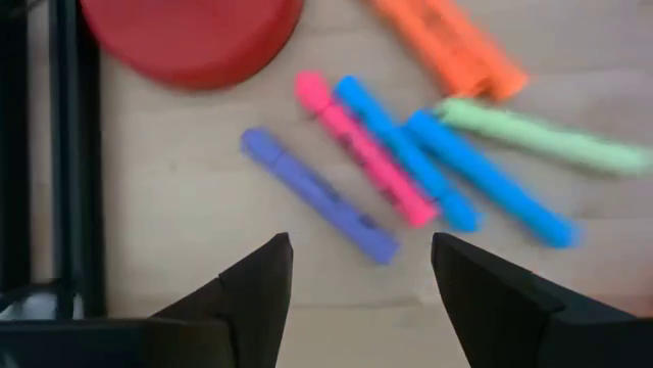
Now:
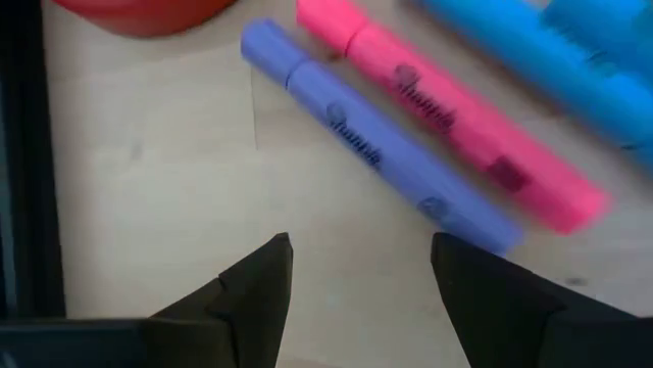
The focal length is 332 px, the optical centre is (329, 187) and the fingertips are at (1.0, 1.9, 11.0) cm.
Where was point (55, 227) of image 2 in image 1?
[102, 221]
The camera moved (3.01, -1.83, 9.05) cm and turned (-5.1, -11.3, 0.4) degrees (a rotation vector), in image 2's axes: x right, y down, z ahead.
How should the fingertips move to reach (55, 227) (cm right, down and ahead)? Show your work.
Match in image 1: (102, 221)
Lens distortion: small
Corrected for the turn = (102, 221) rotated by (5.1, 11.3, -0.4) degrees = (189, 190)
Shift in x = 189 − 55 = 134 px
Pixels from centre = 189 − 329 = -140 px
Depth = (focal length × move right − pixels from centre × move ahead) ÷ shift = (332 × 3.01 − (-140) × 9.05) ÷ 134 = (999.32 − (-1267)) ÷ 134 = 2266.32 ÷ 134 = 16.9 cm
Right of the camera ≈ -14.2 cm
Down from the camera ≈ 2.0 cm
Offset = (right, down, depth) − fingertips = (-14.2, 2.0, 16.9) − (1.0, 1.9, 11.0) = (-15.2, 0.1, 5.9) cm
Between the fingers? no
